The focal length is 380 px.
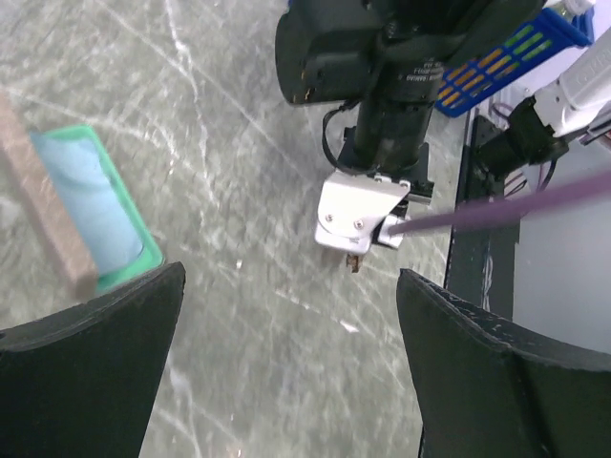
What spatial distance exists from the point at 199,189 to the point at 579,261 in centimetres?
63.3

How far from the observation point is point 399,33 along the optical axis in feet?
0.709

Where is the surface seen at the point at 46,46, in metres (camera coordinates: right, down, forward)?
(-0.270, -0.194, 0.386)

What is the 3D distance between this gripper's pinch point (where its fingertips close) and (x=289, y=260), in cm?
26.2

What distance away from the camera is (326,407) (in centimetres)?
36.9

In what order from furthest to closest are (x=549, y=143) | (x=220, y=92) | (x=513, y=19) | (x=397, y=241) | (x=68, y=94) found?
(x=549, y=143) > (x=220, y=92) > (x=68, y=94) > (x=397, y=241) > (x=513, y=19)

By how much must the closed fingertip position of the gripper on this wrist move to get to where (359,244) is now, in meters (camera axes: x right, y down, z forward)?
(0.044, -0.009, 0.107)

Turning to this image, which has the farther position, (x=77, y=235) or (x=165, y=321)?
(x=77, y=235)

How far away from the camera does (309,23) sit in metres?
0.206

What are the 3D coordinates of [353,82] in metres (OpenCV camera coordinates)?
(0.032, -0.096, 0.240)

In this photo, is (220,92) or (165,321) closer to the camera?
(165,321)

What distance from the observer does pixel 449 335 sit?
0.095 metres

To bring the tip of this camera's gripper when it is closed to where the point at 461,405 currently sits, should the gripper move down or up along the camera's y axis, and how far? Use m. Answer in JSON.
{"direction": "down", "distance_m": 0.024}

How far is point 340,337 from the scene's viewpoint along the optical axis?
0.403 m

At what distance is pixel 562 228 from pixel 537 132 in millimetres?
235

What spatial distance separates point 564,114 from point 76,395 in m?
0.565

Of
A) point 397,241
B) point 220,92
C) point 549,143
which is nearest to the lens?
point 397,241

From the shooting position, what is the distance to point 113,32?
0.425m

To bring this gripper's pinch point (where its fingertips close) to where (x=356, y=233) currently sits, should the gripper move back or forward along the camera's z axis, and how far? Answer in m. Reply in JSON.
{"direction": "forward", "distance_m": 0.105}

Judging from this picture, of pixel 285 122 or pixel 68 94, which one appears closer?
pixel 68 94

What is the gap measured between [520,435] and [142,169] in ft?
1.274

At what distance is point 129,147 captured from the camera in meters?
0.384

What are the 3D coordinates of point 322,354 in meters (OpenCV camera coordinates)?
(0.019, 0.128, 0.387)

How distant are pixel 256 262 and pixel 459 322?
316 millimetres

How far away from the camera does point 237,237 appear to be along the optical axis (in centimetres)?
39.6

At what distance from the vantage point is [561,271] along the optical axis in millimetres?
597

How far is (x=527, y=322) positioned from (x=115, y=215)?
54.1 cm
